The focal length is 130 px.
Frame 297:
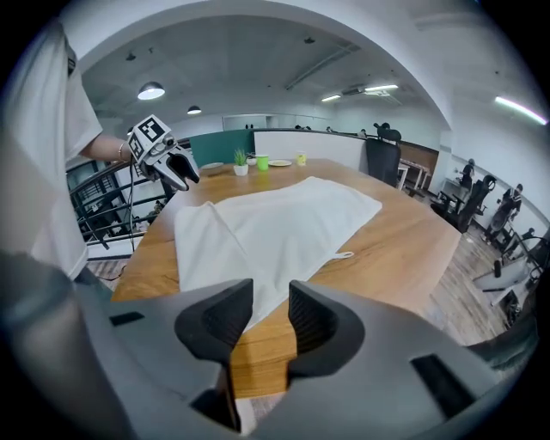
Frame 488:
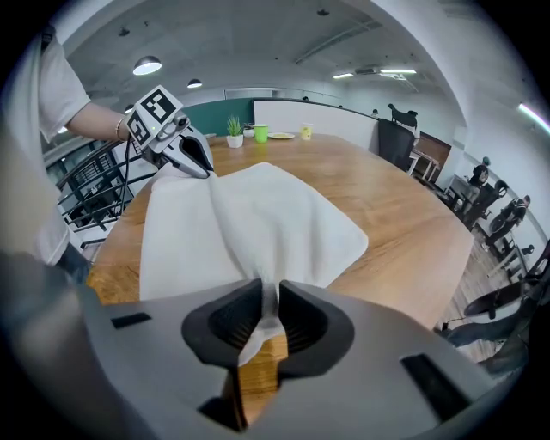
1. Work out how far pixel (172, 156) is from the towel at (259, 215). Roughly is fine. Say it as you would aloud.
eight inches
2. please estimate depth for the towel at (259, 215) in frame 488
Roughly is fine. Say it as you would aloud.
seven inches
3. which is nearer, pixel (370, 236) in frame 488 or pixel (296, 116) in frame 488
pixel (370, 236) in frame 488
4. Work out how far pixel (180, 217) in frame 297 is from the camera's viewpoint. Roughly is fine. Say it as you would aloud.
twelve inches
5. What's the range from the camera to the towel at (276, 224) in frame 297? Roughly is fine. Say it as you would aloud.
eleven inches
